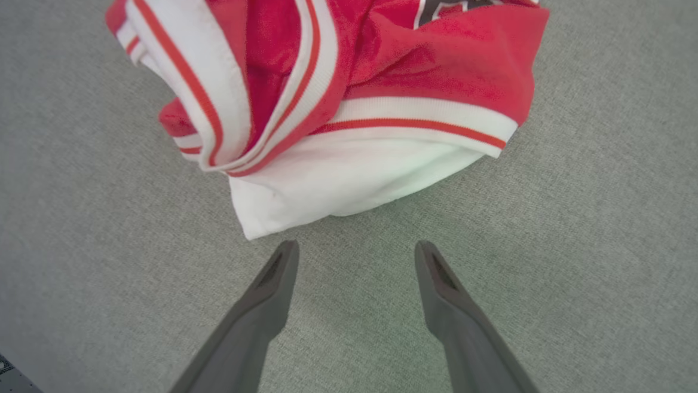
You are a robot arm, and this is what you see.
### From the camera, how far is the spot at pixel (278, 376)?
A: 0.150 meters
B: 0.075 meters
A

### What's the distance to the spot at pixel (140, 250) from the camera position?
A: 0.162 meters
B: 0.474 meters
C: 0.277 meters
A

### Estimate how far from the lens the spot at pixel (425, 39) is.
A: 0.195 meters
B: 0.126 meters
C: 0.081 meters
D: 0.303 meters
B

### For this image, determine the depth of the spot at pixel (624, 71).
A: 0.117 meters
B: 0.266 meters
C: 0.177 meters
C

